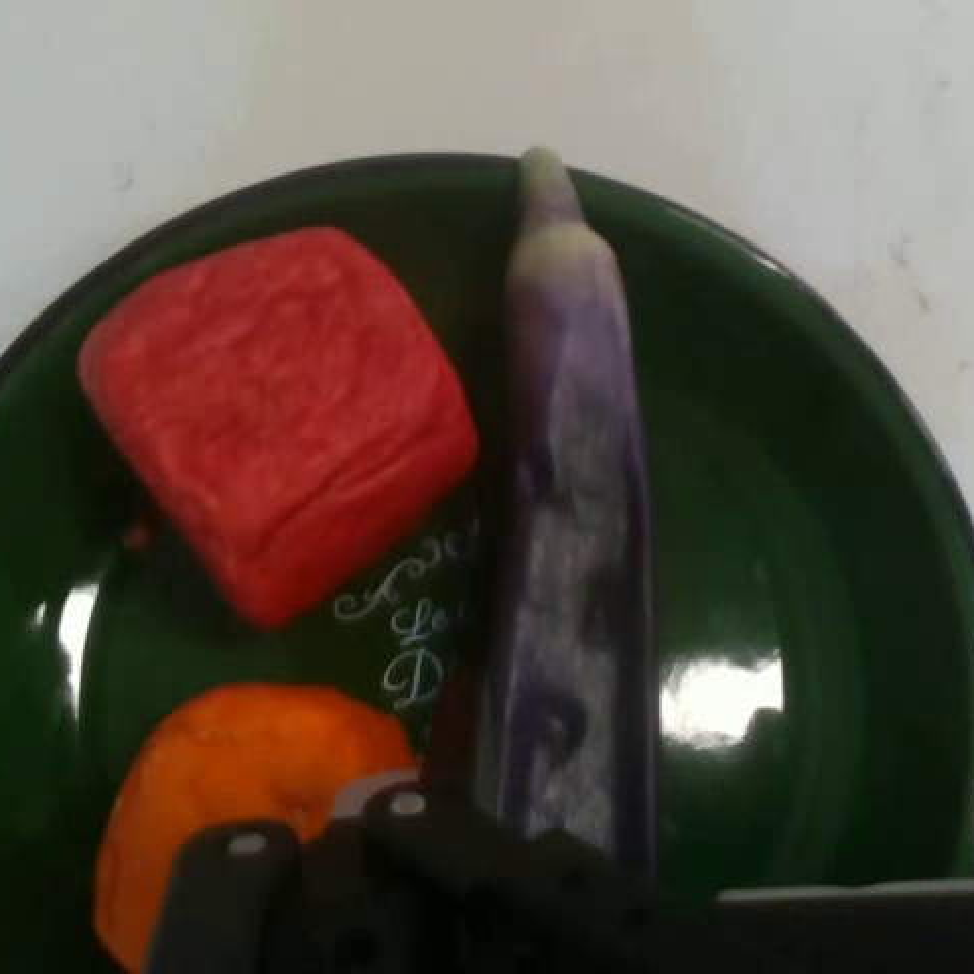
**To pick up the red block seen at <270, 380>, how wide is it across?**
0.057 metres

